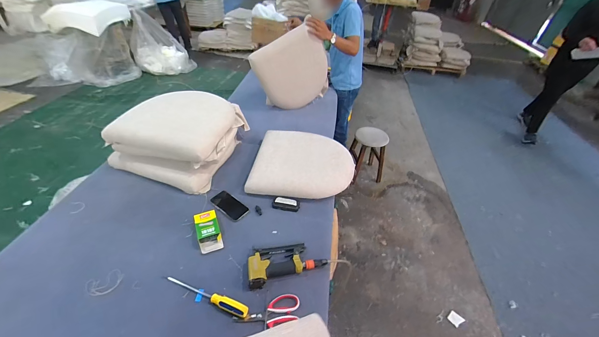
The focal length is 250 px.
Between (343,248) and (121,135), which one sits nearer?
(121,135)

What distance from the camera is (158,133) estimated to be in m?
1.055

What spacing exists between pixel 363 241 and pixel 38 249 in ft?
5.389

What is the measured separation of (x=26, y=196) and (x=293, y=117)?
212.8cm

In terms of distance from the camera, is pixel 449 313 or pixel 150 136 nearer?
pixel 150 136

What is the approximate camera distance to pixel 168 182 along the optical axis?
1073 mm

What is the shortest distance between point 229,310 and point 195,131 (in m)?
0.666

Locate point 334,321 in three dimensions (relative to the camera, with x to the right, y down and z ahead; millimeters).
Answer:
(189, 816, 1353)

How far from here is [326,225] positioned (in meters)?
0.992

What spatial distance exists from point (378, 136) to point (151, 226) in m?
1.713

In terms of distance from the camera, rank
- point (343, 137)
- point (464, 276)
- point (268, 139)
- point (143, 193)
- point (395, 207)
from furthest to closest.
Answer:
point (343, 137)
point (395, 207)
point (464, 276)
point (268, 139)
point (143, 193)

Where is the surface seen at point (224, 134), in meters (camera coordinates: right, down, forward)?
(-0.336, -0.151, 1.135)

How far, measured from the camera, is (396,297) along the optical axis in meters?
1.475

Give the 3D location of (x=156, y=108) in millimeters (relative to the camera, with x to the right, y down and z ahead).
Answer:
(-596, -251, 1057)

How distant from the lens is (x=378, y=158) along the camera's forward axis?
2231mm

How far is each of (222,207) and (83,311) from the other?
0.484 m

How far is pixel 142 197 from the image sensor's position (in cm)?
100.2

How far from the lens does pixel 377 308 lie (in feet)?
4.725

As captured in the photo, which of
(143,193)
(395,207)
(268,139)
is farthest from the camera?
(395,207)

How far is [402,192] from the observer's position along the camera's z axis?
6.970 feet

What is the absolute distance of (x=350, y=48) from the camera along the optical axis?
1.666m

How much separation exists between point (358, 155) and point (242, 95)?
3.641ft
